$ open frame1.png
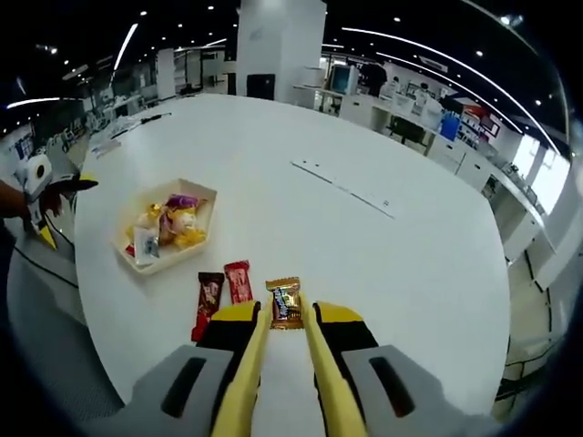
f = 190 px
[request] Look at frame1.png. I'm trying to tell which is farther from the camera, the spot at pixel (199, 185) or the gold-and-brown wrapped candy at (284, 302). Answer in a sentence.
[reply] Between the spot at pixel (199, 185) and the gold-and-brown wrapped candy at (284, 302), the object deeper in the scene is the spot at pixel (199, 185).
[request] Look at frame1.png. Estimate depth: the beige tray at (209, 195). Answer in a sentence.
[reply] The beige tray at (209, 195) appears at a camera distance of 13.3 inches.
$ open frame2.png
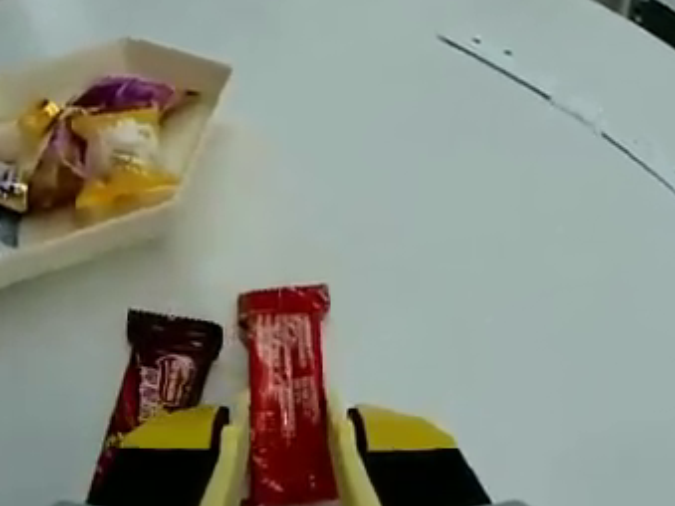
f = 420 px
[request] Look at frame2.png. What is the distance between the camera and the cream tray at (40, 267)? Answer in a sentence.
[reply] From where the picture was taken, the cream tray at (40, 267) is about 6.0 inches away.
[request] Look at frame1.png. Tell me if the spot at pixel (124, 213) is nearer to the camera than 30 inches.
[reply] yes
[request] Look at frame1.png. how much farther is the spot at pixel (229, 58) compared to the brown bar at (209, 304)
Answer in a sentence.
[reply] The depth offset of the spot at pixel (229, 58) relative to the brown bar at (209, 304) is 91.0 inches.
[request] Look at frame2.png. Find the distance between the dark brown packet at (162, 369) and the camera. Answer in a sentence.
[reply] Relative to the camera, the dark brown packet at (162, 369) sits at a depth of 5.3 inches.
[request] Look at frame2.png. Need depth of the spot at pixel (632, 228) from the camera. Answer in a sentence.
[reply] The scene depth at the spot at pixel (632, 228) is 8.7 inches.
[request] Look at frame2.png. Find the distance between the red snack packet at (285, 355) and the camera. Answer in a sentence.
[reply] The camera's distance to the red snack packet at (285, 355) comes out to 5.8 inches.
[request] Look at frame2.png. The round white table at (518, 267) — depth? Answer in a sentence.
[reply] Relative to the camera, the round white table at (518, 267) sits at a depth of 7.6 inches.
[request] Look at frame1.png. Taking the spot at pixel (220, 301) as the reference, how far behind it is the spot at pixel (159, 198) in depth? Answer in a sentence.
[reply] The front-to-back separation from the spot at pixel (220, 301) back to the spot at pixel (159, 198) is 4.5 inches.
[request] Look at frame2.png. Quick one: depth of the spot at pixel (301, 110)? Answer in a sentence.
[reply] The z-distance from the camera to the spot at pixel (301, 110) is 10.2 inches.
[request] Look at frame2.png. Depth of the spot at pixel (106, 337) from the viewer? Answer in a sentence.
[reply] In camera coordinates, the spot at pixel (106, 337) has a depth of 6.0 inches.
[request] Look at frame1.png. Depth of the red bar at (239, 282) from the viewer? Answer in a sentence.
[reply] The range from the camera to the red bar at (239, 282) is 9.3 inches.
